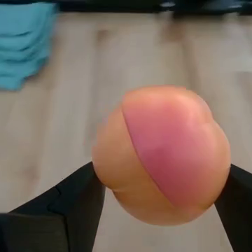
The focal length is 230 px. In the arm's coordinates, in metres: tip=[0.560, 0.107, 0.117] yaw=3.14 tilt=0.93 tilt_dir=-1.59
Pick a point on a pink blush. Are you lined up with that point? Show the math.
Pink blush: at (161, 154)
Spot straight below the gripper: (161, 166)
Offset right in the image ~ -0.004 m
Offset up in the image ~ -0.010 m, after correcting for the viewing angle (in raw pixels, the point is above the landing spot)
Image right, in the arm's axes = (cos(yaw), sin(yaw)) = (cos(3.14), sin(3.14)) = (-1.000, 0.002)
Image up, in the arm's axes = (-sin(yaw), cos(yaw)) = (-0.002, -1.000)
Move = offset right * image right + offset up * image up = -0.004 * (-1.000, 0.002) + (-0.010) * (-0.002, -1.000) = (0.004, 0.010) m
Target = tip + move = (0.560, 0.107) + (0.004, 0.010) = (0.564, 0.117) m
Length of the move = sqrt(0.004**2 + 0.010**2) = 0.011 m
Lined up (within 0.02 m)? 0.011 < 0.02, so yes
